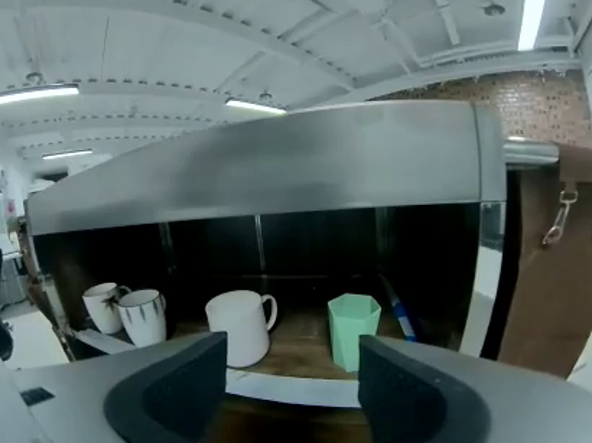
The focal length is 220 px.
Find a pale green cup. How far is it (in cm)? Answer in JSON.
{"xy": [351, 329], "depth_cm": 24.9}
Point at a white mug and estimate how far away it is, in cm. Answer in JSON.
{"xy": [240, 326], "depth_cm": 27.3}
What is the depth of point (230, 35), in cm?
170.1
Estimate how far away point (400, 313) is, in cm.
38.6
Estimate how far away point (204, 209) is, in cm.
18.3
